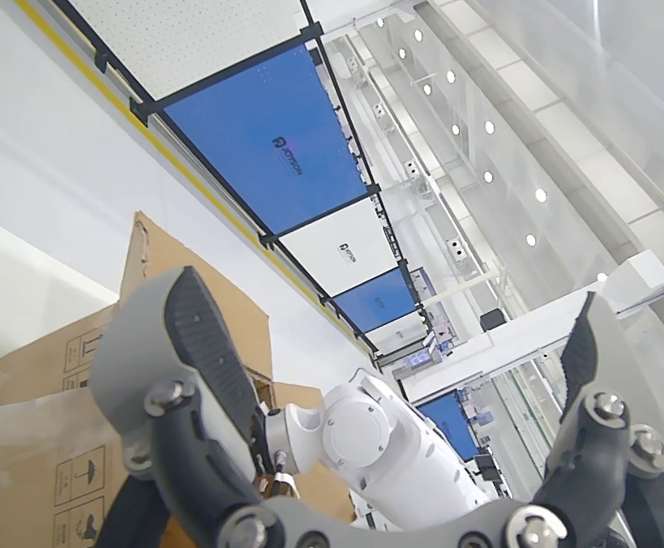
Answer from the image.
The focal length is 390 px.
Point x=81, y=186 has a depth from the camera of 1673 mm.
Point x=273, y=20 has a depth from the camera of 2193 mm.
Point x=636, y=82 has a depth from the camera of 4299 mm.
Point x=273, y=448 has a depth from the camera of 429 mm.
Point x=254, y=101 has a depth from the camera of 2550 mm.
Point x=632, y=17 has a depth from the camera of 3986 mm.
